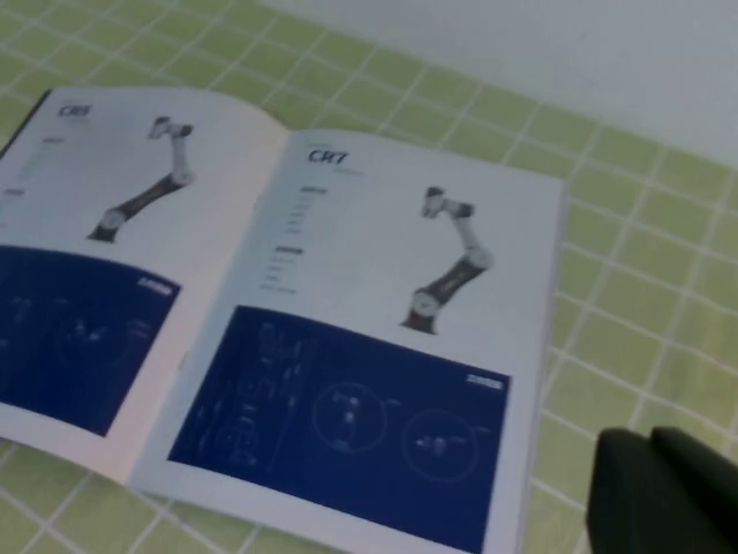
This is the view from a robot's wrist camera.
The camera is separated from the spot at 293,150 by 50.4 cm.
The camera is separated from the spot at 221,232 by 47.4 cm.
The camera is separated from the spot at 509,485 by 37.2 cm.
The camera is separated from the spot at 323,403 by 39.9 cm.
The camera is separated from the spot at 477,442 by 38.5 cm.
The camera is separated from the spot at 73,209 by 46.8 cm.
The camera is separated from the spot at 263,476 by 37.8 cm.
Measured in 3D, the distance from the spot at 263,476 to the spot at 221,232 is 17.4 cm.
